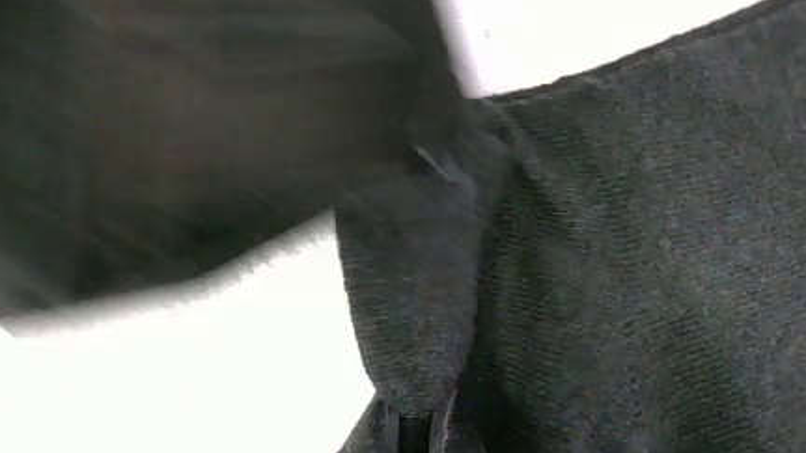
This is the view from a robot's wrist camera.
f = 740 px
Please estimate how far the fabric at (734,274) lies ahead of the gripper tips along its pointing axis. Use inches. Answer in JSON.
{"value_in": 0.7}
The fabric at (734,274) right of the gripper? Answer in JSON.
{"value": true}
